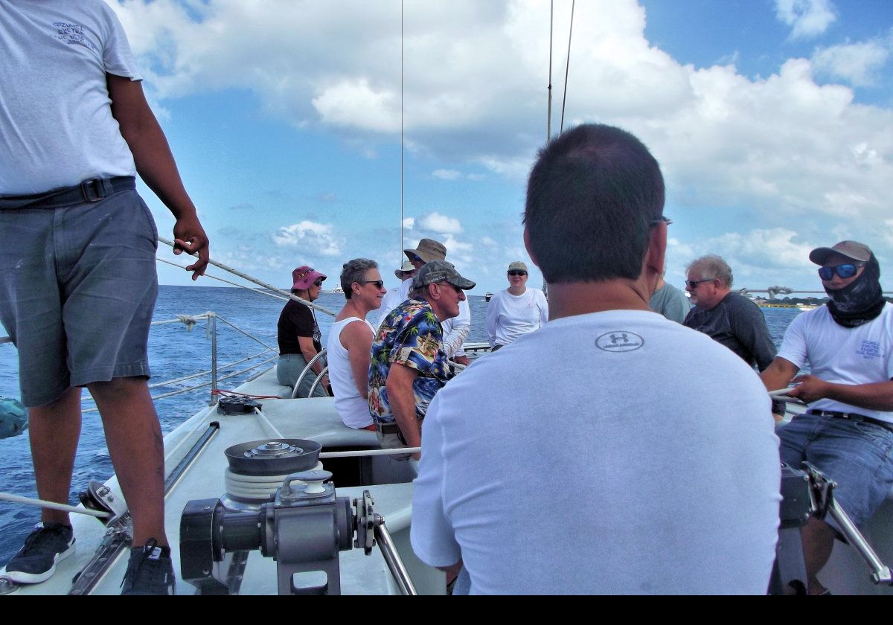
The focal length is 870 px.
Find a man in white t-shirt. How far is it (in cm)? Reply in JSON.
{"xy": [600, 414], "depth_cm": 133.7}
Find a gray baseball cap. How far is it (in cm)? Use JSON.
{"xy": [440, 276], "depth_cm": 324.5}
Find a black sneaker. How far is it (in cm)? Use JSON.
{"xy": [149, 571], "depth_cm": 182.8}
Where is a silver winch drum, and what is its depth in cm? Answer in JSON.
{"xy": [265, 469], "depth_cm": 199.8}
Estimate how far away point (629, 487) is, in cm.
133.0
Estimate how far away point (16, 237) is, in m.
1.922
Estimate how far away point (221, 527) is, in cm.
165.9
